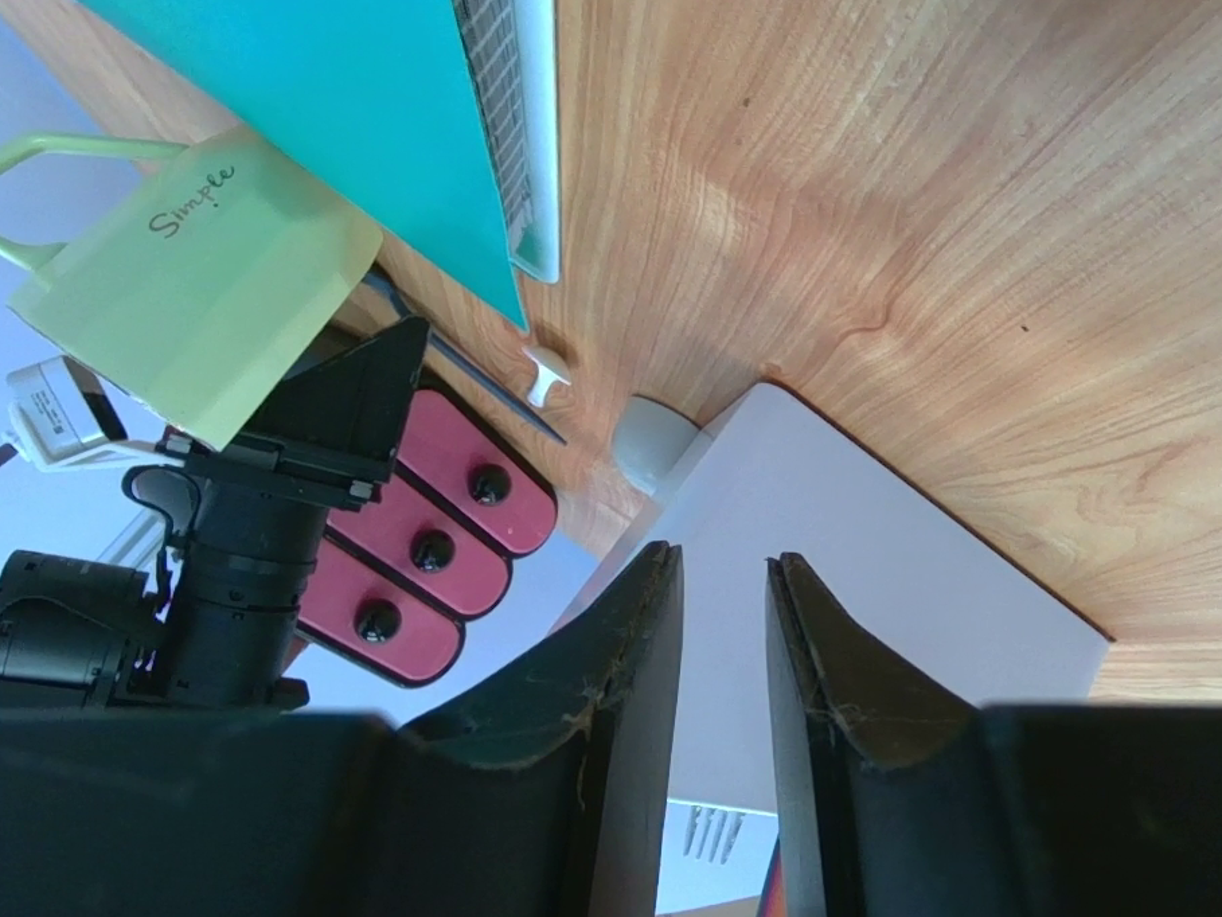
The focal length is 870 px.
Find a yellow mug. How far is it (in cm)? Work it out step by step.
Position in the image: (187, 297)
Opposite edges: (66, 353), (231, 130)
Size in pixels = sqrt((231 - 66)^2 + (353 - 130)^2) = 277 px
Physical size ≈ 9.8 cm
Depth = focal length * physical size / size in pixels = 870 * 9.8 / 277 = 30.8 cm
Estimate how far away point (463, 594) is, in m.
0.646
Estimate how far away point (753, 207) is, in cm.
19.2
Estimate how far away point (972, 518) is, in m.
0.263
